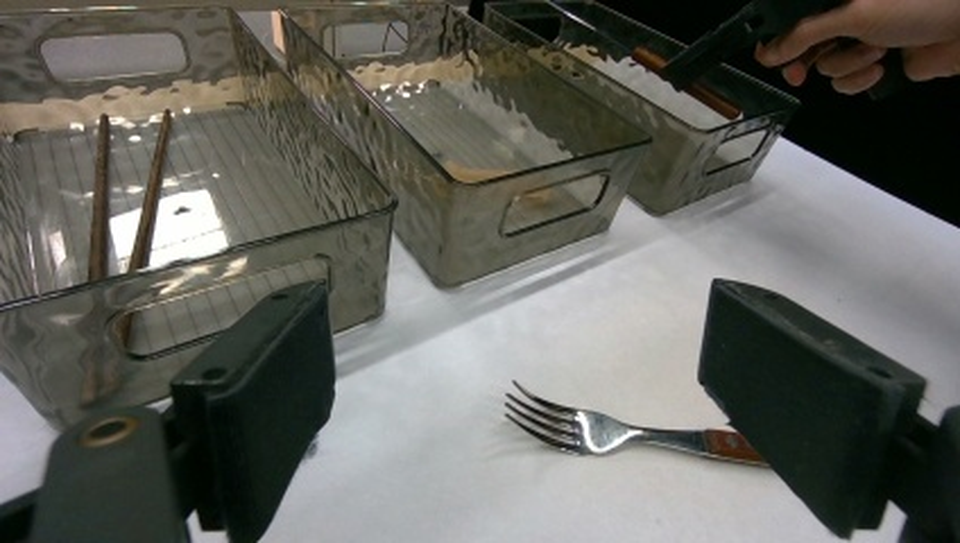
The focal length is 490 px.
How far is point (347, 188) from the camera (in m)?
0.26
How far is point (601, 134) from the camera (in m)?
0.34
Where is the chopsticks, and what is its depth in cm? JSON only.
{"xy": [100, 213], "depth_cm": 28.0}
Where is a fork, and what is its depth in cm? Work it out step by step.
Position in the image: (616, 431)
Endpoints: (505, 408), (759, 465)
Span in the image = sqrt((759 - 505)**2 + (465 - 408)**2) = 260 px
True span ~ 12.7 cm
Depth = focal length * true span / span in the image = 490 * 12.7 / 260 = 23.9 cm
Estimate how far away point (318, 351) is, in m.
0.09
